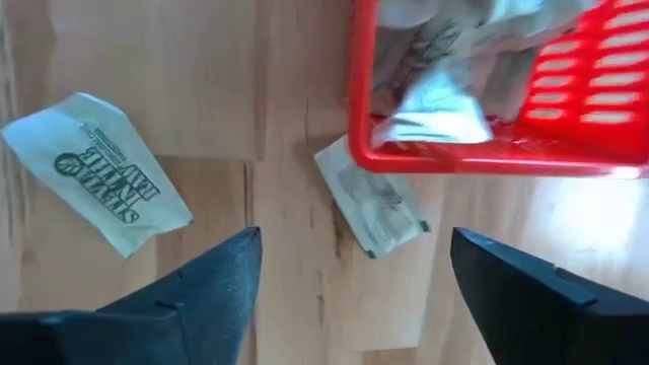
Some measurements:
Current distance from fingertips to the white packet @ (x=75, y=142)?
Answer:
Close to 4.1 inches.
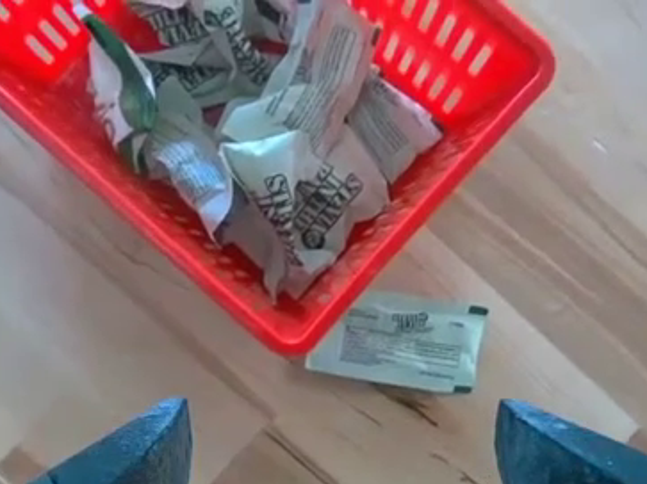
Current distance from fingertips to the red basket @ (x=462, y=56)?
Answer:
Close to 5.1 inches.
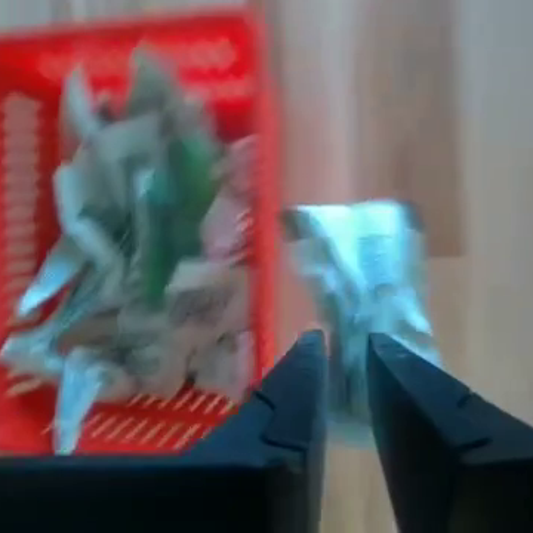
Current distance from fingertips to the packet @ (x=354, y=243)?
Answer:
Close to 1.2 inches.
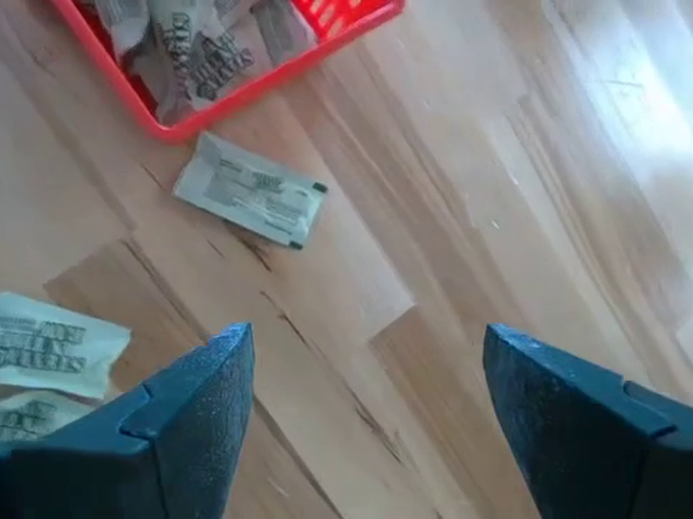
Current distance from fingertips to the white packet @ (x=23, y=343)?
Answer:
Close to 5.8 inches.
